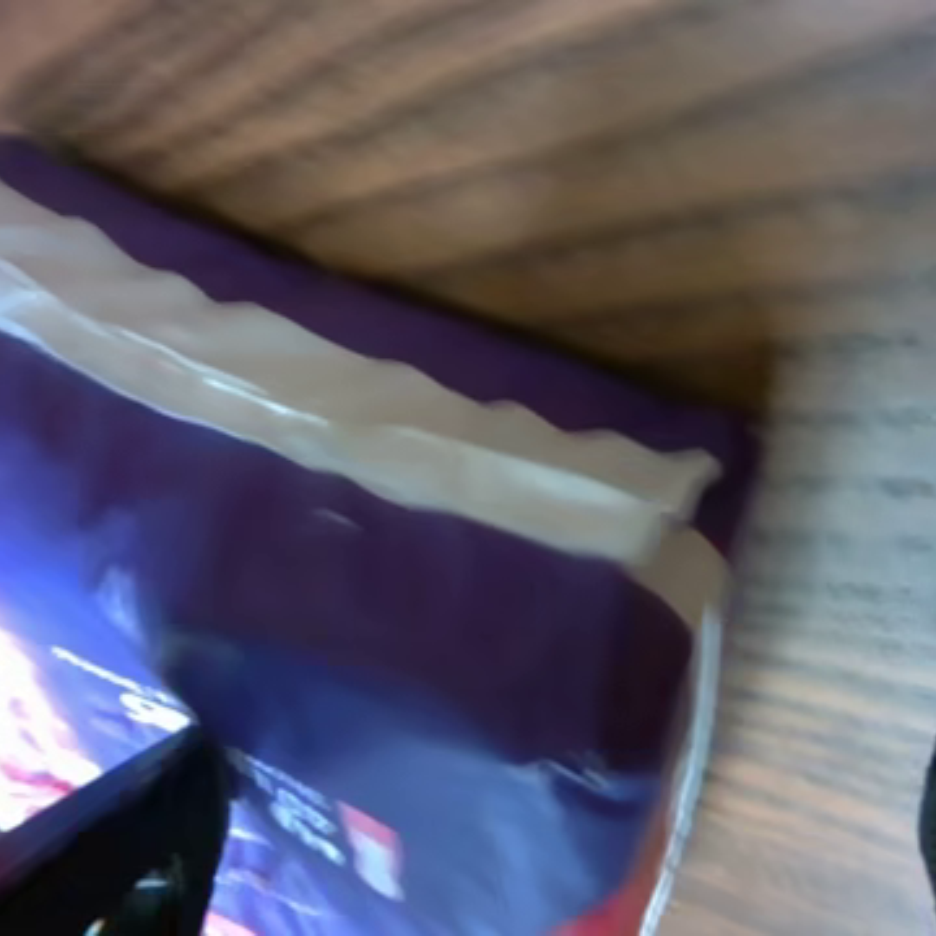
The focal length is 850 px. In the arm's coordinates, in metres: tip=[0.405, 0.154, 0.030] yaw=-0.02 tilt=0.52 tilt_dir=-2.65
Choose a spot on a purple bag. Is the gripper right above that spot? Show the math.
Purple bag: at (204, 492)
Spot straight below the gripper: (567, 774)
Error right in the image: about -0.036 m
Error up in the image: about 0.032 m
Image right, in the arm's axes = (cos(yaw), sin(yaw)) = (cos(-0.02), sin(-0.02)) = (1.000, -0.020)
Image up, in the arm's axes = (-sin(yaw), cos(yaw)) = (0.020, 1.000)
Move = error right * image right + error up * image up = -0.036 * (1.000, -0.020) + 0.032 * (0.020, 1.000) = (-0.035, 0.033) m
Target = tip + move = (0.405, 0.154) + (-0.035, 0.033) = (0.370, 0.187) m
Distance to move = sqrt((-0.035)^2 + 0.033^2) = 0.048 m
Lined up (within 0.02 m)? 0.048 >= 0.02, so no
